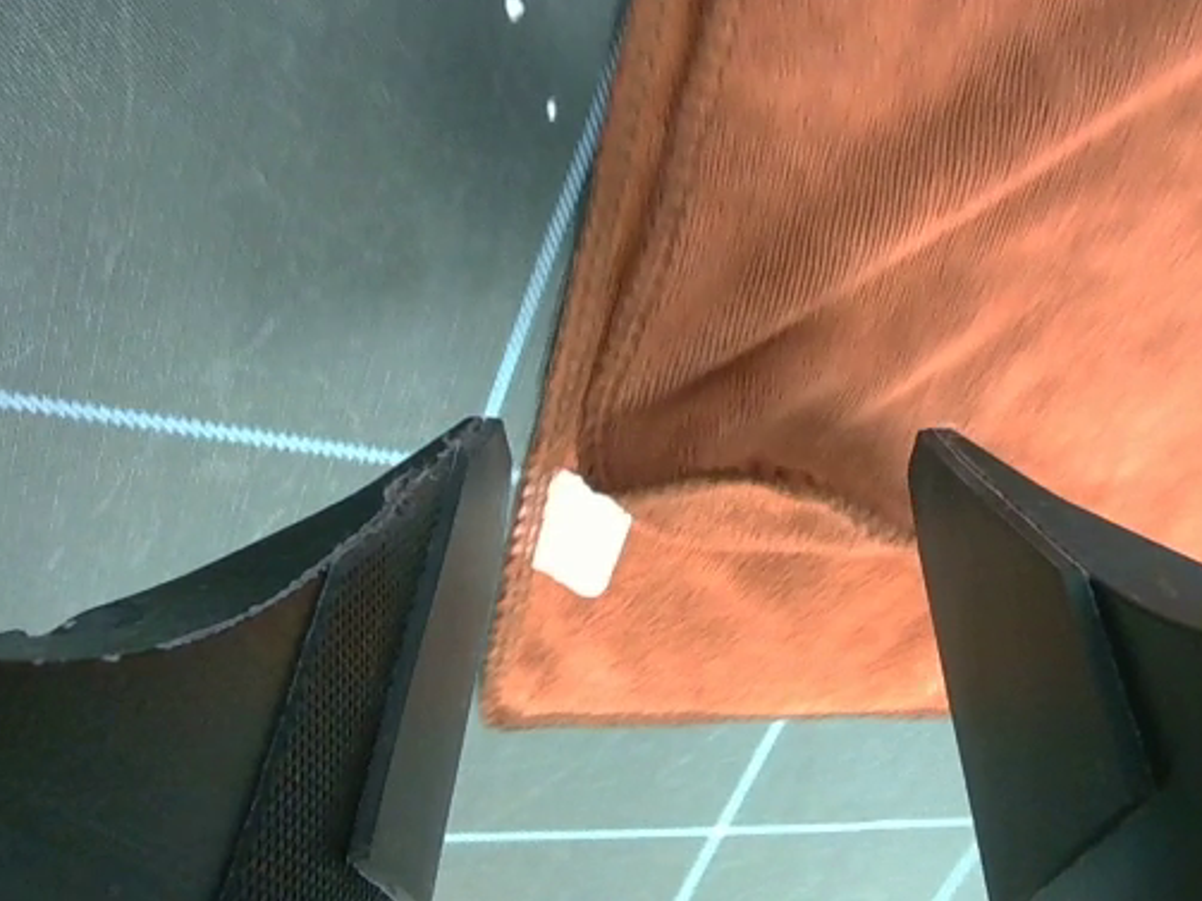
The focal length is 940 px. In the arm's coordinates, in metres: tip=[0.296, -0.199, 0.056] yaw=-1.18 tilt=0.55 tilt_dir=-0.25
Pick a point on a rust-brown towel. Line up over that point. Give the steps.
Rust-brown towel: at (1052, 106)
Going straight down, the gripper lands at: (645, 359)
Gap right in the picture: about 0.081 m
Gap up in the picture: about 0.044 m
Picture right, in the arm's axes = (cos(yaw), sin(yaw)) = (cos(-1.18), sin(-1.18)) = (0.381, -0.925)
Picture up, in the arm's axes = (-sin(yaw), cos(yaw)) = (0.925, 0.381)
Move = gap right * picture right + gap up * picture up = 0.081 * (0.381, -0.925) + 0.044 * (0.925, 0.381) = (0.072, -0.058) m
New position = tip + move = (0.296, -0.199) + (0.072, -0.058) = (0.368, -0.257) m
Length of the move = sqrt(0.072^2 + (-0.058)^2) = 0.092 m
Lined up to begin with (within 0.02 m)? 0.092 >= 0.02, so no
